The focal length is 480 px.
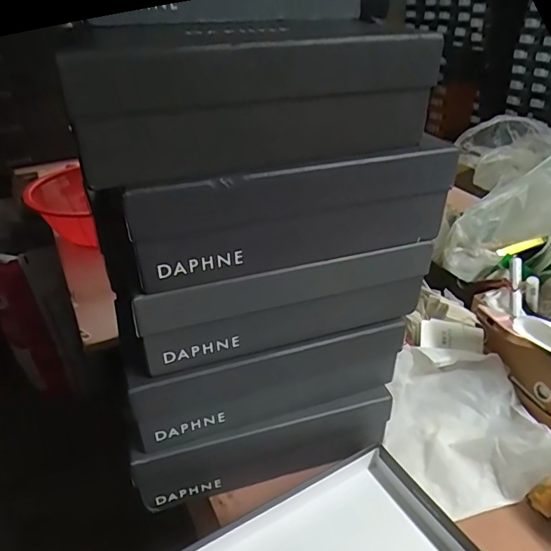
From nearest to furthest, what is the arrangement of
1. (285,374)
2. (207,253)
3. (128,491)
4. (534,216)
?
(207,253) → (285,374) → (534,216) → (128,491)

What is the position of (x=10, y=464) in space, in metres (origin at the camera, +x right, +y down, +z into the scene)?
(-0.730, 0.521, 1.314)

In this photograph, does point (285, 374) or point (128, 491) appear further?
point (128, 491)

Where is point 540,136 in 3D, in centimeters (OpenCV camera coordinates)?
(48.8, -25.6, 87.7)

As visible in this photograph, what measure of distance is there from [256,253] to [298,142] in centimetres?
10.2

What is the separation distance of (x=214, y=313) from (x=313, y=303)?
0.100 m

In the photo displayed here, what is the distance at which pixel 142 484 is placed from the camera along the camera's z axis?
0.503 m

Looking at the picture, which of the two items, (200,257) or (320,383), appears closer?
(200,257)

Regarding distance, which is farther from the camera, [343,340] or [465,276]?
[465,276]

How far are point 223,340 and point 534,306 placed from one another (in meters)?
0.479

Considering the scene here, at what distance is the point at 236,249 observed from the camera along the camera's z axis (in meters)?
0.407

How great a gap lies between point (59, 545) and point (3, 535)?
14.0cm

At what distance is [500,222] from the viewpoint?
0.735 meters

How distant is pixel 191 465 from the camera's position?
0.513 metres

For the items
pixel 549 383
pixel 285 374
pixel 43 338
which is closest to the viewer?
pixel 285 374

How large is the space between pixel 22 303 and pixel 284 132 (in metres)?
1.143

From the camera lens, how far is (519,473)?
53.3cm

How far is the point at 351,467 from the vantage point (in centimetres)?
56.2

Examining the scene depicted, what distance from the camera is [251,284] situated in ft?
1.421

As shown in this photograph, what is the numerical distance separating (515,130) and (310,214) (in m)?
0.672

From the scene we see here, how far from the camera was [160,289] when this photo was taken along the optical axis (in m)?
0.414

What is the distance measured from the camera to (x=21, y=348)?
1.450 meters

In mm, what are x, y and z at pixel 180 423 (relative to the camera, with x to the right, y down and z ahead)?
(-98, 153, 490)
